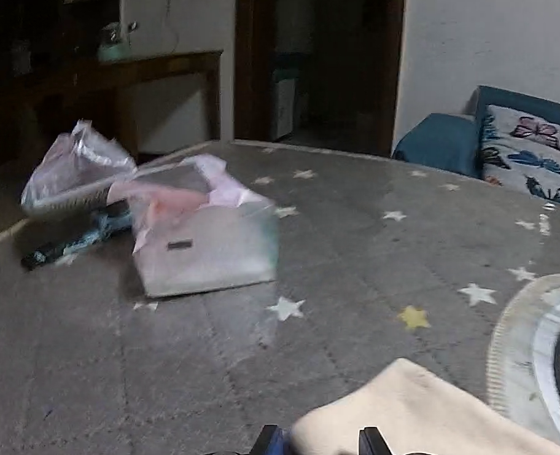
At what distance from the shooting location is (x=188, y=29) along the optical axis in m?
2.397

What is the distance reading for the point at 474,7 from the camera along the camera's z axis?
5.805ft

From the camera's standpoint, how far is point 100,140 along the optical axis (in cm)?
35.0

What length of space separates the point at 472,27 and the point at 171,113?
5.580 ft

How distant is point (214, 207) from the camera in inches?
10.27

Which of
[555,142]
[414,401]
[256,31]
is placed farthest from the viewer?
[256,31]

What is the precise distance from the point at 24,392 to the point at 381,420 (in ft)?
0.583

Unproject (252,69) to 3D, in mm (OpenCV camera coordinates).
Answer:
(-163, -877, 2403)

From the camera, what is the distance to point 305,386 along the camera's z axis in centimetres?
20.5

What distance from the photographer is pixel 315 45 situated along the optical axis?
3855 millimetres

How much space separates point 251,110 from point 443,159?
1.445 m

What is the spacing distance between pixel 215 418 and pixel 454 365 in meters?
0.127

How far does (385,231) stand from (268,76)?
7.948 ft

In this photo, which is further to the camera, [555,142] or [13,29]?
[13,29]

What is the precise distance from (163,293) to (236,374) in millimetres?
83

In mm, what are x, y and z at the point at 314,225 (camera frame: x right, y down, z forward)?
(28, -2, 381)

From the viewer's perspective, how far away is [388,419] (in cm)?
17.3

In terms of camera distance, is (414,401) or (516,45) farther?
(516,45)

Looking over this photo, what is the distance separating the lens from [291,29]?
12.472 feet

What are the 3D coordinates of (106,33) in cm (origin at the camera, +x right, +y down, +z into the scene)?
(-103.7, -120.5, 241.7)

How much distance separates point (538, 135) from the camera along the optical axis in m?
1.623

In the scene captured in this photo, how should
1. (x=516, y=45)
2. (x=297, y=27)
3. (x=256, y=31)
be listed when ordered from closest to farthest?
(x=516, y=45) < (x=256, y=31) < (x=297, y=27)

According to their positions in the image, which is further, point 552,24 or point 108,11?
point 108,11
